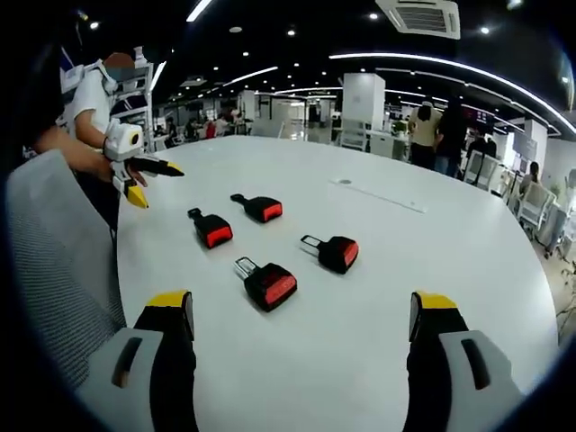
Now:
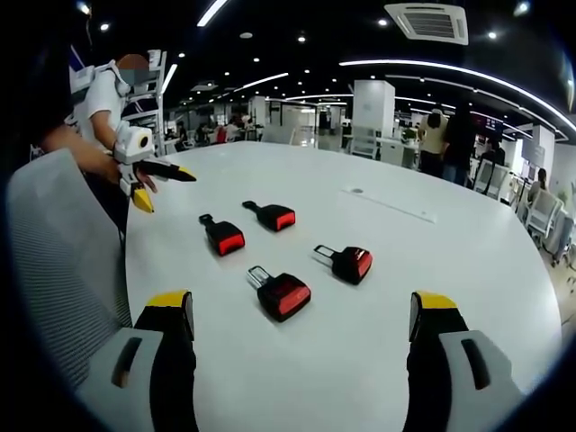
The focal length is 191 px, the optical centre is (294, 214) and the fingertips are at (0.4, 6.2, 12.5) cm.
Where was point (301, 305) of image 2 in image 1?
[287, 294]
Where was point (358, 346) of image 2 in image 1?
[346, 335]
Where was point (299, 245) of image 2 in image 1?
[286, 235]
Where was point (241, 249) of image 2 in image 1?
[229, 241]
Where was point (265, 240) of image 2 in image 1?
[253, 232]
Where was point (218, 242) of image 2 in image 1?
[206, 235]
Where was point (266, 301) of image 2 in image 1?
[255, 291]
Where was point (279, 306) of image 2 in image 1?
[265, 296]
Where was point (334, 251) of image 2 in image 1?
[320, 241]
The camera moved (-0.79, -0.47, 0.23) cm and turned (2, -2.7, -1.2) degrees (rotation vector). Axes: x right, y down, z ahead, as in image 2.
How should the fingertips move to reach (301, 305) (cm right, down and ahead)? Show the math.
In image 1: (287, 294)
Lens distortion: small
Corrected for the turn = (287, 294) rotated by (-2, 2.7, 1.2) degrees = (294, 302)
Shift in x = 294 - 301 = -7 px, too small to triangulate
Depth by eye ≈ 20.8 cm
Right of the camera ≈ 0.8 cm
Down from the camera ≈ 10.8 cm
From the fingertips = (right, down, depth) - fingertips = (0.8, 10.8, 20.8) - (0.4, 6.2, 12.5) = (0.4, 4.6, 8.3) cm
Would the fingertips close on that exact spot? no
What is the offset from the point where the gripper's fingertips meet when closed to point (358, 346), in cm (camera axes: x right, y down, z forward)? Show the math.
In image 1: (346, 335)
Lens distortion: too large to triangulate
Depth by eye ≈ 16.5 cm
Right of the camera ≈ 7.1 cm
Down from the camera ≈ 14.5 cm
From the fingertips = (right, down, depth) - fingertips = (7.1, 14.5, 16.5) - (0.4, 6.2, 12.5) = (6.7, 8.3, 4.0) cm
Would the fingertips close on that exact spot? no
